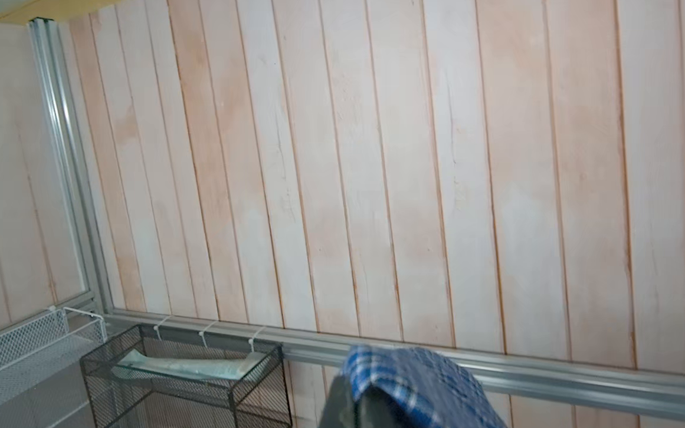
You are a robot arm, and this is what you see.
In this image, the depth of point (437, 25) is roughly 0.47 m.
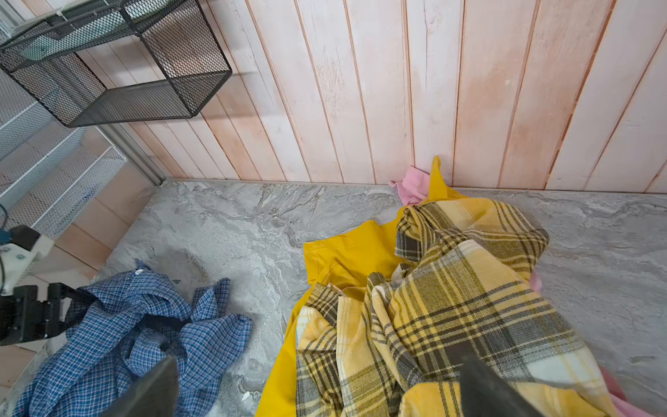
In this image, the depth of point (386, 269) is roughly 0.43 m.
